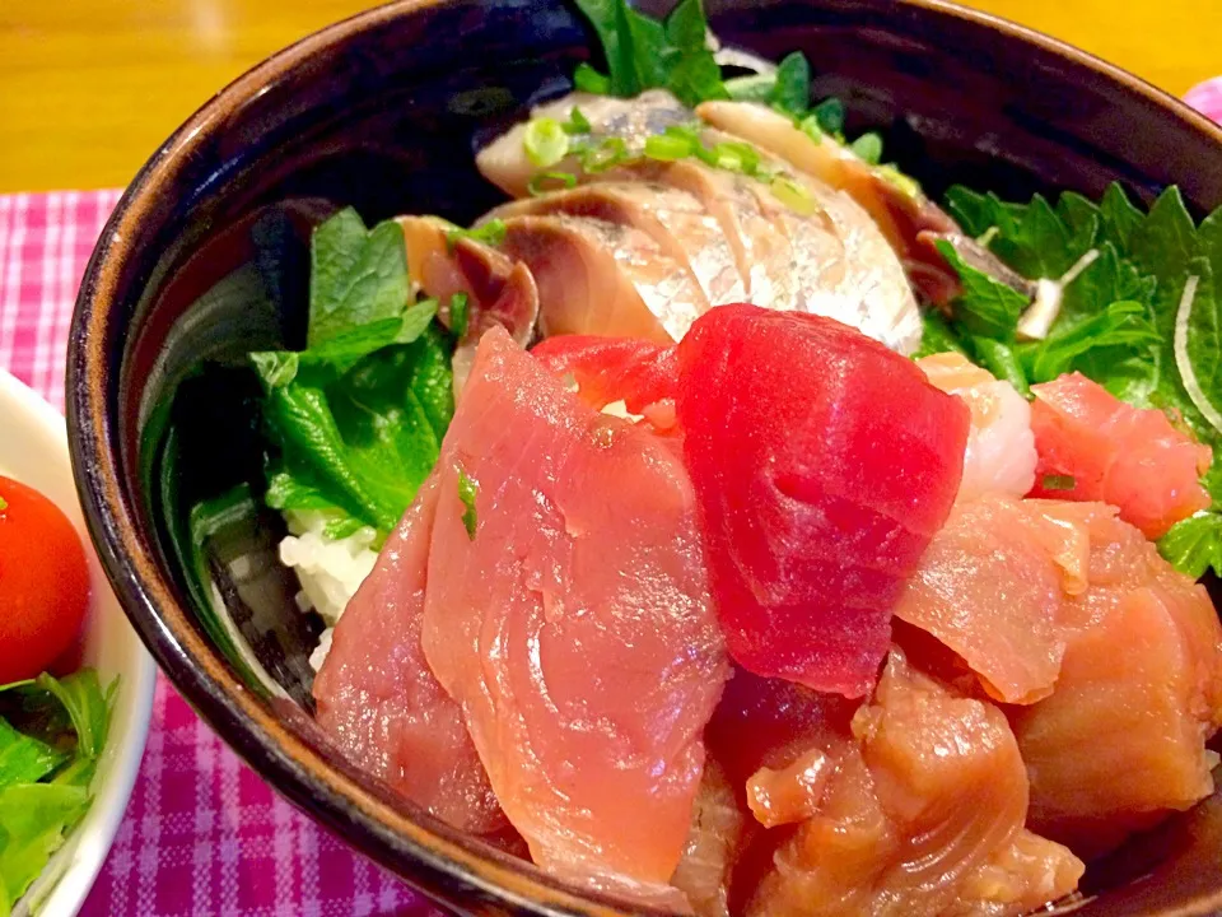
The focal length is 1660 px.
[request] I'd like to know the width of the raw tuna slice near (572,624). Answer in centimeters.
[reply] 3.2 centimeters
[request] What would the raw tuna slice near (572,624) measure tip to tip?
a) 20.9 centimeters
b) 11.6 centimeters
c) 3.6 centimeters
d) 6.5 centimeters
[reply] d)
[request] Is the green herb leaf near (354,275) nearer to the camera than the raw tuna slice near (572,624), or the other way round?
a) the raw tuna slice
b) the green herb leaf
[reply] a)
